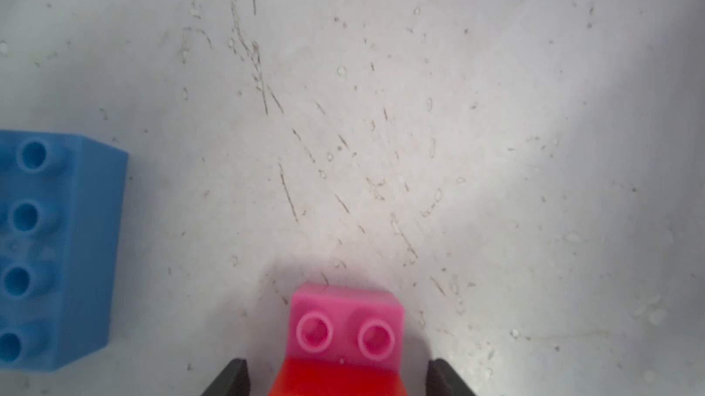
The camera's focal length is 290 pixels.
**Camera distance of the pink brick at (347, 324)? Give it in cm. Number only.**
8.2

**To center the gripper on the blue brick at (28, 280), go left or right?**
left

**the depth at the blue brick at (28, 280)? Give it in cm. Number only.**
8.0

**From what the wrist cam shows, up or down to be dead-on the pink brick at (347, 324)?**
up

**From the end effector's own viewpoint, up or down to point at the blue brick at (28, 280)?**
up

